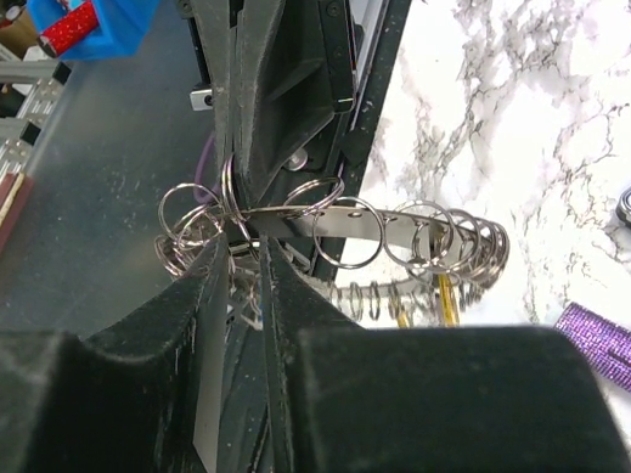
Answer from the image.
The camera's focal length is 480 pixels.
what sideways move puts the gripper in line with the purple glittery tube at (615,352)? (in millimetres) Number only. Count right as positive.
+248

remaining end effector advance to the purple glittery tube at (615,352)? (in millimetres) Number only.
37

